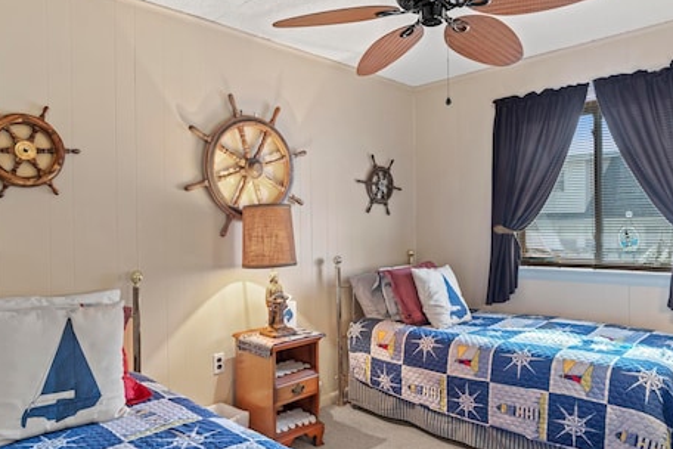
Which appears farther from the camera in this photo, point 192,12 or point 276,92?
point 276,92

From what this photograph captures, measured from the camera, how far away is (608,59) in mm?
3357

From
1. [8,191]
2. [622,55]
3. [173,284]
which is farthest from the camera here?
[622,55]

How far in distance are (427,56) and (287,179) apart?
1.41m

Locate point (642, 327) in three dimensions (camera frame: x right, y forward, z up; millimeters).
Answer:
(2033, 3235, -680)

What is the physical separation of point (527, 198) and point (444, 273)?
0.88 meters

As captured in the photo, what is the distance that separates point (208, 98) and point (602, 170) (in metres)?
2.76

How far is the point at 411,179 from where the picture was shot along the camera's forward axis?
4.45 meters

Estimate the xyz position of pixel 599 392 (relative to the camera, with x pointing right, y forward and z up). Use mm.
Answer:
(1293, 2392, -821)

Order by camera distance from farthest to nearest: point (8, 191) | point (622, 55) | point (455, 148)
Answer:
point (455, 148) → point (622, 55) → point (8, 191)

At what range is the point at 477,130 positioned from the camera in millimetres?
4069

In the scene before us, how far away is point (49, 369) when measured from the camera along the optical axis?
68.2 inches

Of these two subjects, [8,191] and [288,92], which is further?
[288,92]

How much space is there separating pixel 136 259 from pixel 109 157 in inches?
22.0

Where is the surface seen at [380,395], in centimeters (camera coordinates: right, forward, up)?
(30, 337, -118)

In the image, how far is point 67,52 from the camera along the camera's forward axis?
2.42m

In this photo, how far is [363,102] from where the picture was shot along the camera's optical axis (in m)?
4.00

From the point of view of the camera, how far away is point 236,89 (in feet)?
10.2

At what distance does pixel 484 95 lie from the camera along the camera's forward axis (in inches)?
158

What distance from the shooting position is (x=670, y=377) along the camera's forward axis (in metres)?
2.30

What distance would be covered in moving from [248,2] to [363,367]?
2451mm

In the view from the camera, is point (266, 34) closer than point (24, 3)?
No

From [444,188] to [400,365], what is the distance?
172cm
